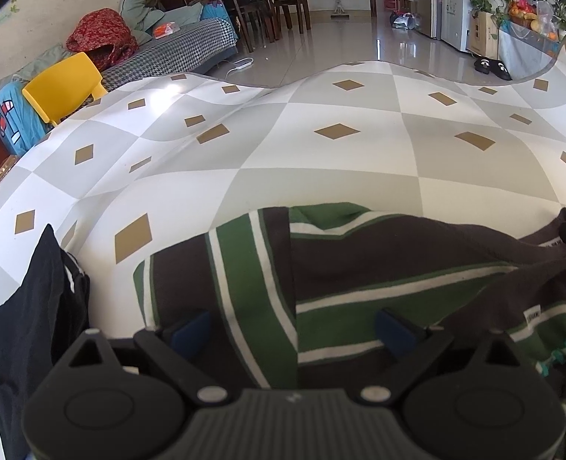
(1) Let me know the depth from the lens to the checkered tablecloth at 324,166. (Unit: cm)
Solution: It's 25.3 cm away.
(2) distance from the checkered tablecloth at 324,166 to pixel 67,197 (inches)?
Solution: About 18.0 in, straight-line.
